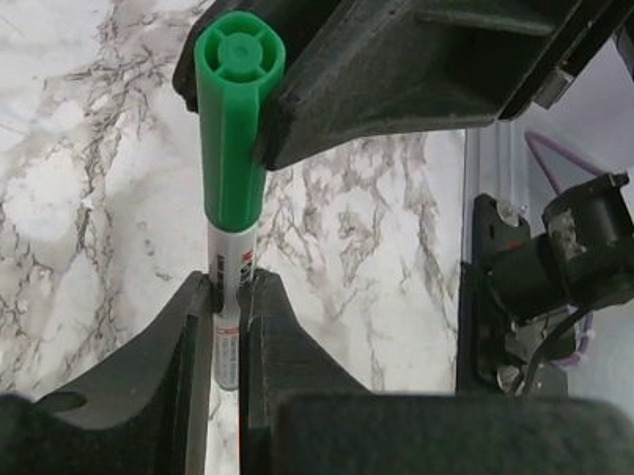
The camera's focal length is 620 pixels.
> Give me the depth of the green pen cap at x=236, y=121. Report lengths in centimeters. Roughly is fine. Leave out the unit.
9
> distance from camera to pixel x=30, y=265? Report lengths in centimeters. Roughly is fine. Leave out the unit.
33
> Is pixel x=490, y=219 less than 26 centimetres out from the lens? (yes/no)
No.
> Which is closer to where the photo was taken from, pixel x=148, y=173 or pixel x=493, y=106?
pixel x=493, y=106
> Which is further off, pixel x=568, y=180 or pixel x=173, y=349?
pixel x=568, y=180
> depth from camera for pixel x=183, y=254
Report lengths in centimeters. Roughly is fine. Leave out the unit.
40
